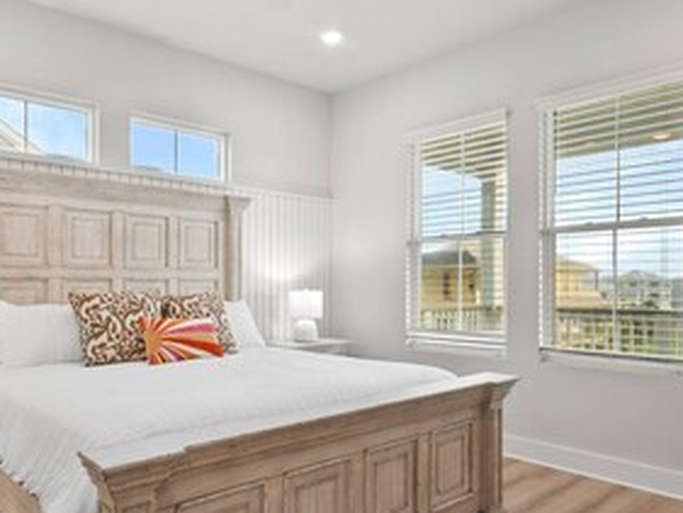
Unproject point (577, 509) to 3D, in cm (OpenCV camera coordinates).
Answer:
(122, 134, 301)

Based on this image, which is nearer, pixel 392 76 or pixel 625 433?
pixel 625 433

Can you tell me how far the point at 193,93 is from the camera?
4.49 meters

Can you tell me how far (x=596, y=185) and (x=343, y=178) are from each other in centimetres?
224

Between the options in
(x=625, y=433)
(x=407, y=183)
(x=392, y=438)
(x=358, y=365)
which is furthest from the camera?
(x=407, y=183)

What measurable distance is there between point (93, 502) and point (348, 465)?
0.92m

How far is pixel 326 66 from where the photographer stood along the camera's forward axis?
4.87m

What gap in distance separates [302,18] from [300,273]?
203cm

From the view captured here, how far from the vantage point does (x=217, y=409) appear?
1935mm

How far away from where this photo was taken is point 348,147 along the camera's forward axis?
5.33 m

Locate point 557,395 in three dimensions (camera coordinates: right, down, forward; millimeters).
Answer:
(1382, 921, 3795)

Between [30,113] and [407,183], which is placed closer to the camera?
[30,113]

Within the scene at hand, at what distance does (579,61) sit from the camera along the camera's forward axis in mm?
3879

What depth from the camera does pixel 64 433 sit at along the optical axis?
1797 millimetres

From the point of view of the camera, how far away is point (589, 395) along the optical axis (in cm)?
365

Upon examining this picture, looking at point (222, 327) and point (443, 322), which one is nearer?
point (222, 327)

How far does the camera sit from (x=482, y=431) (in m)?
2.70

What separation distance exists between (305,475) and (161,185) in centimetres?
278

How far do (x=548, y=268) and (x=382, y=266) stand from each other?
4.81ft

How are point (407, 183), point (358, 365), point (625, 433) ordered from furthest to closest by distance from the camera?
point (407, 183)
point (625, 433)
point (358, 365)

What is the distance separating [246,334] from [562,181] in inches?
90.2

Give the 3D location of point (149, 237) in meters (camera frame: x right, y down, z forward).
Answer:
(-1.36, -0.12, 4.01)

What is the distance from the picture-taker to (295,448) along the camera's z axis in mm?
1897
